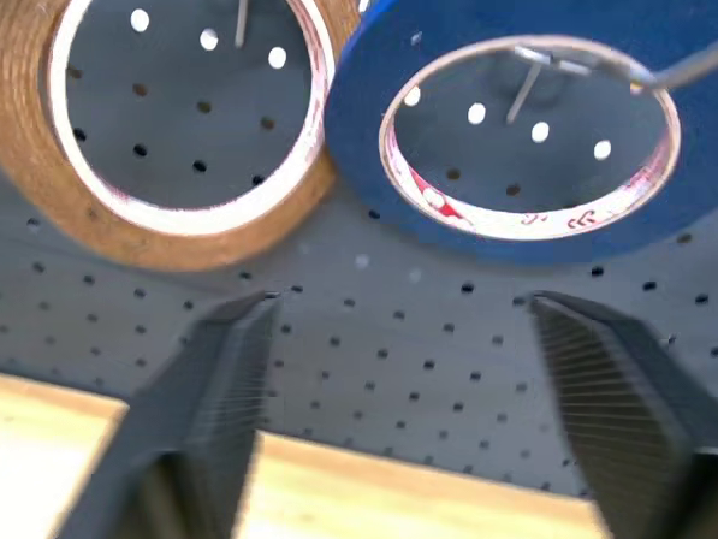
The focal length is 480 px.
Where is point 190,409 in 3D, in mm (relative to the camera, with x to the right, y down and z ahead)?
(-22, 18, 62)

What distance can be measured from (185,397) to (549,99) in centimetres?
15.0

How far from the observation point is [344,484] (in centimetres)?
24.8

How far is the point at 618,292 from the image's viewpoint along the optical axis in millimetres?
204

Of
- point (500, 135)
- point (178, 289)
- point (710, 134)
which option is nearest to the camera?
point (710, 134)

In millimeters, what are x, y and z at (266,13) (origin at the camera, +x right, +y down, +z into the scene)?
(-30, -83, 151)

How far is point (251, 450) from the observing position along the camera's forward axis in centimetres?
8.0

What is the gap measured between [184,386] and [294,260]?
0.484 ft

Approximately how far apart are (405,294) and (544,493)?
15.3 centimetres

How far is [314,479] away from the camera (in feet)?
0.81

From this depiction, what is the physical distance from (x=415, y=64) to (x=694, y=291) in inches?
6.48

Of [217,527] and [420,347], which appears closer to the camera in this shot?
[217,527]

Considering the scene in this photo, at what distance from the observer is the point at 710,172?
5.46 inches

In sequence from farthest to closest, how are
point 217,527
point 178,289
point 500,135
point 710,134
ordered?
point 178,289 > point 500,135 > point 710,134 > point 217,527

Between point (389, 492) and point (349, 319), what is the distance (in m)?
0.10

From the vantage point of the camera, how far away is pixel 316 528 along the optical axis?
0.757ft

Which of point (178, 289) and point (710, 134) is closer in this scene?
point (710, 134)

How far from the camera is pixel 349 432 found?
0.27m

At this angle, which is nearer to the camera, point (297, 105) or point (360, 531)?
point (297, 105)

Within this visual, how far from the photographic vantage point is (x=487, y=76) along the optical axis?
0.15 meters

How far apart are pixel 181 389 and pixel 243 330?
0.01 meters

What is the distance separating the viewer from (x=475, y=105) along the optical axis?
161mm

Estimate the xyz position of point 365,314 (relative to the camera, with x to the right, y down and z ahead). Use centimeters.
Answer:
(0.3, 2.2, 23.1)
